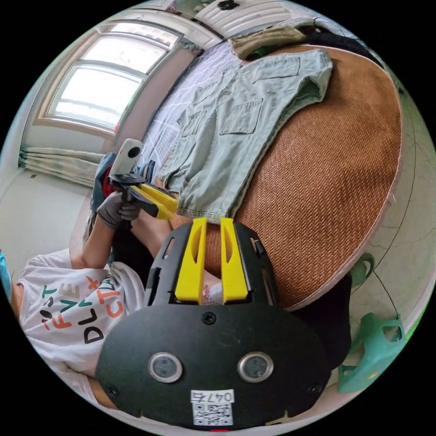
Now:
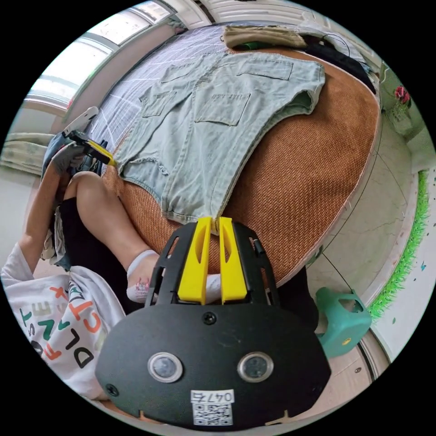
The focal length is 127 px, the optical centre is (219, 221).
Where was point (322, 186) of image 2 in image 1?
[357, 177]
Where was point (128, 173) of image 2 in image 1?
[173, 184]
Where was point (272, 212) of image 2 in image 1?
[299, 213]
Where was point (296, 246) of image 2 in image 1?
[330, 255]
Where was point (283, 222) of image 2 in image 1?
[313, 225]
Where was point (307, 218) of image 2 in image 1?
[342, 218]
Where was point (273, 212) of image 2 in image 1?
[300, 214]
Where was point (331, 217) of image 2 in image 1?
[373, 215]
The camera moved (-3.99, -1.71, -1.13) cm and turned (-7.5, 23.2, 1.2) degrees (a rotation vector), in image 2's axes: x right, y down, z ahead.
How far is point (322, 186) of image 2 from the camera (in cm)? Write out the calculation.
Match in image 1: (357, 177)
Lens distortion: too large to triangulate
Depth by eye ≈ 15.0 cm
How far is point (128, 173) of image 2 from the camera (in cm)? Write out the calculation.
Match in image 1: (173, 184)
Lens distortion: too large to triangulate
Depth by eye ≈ 28.2 cm
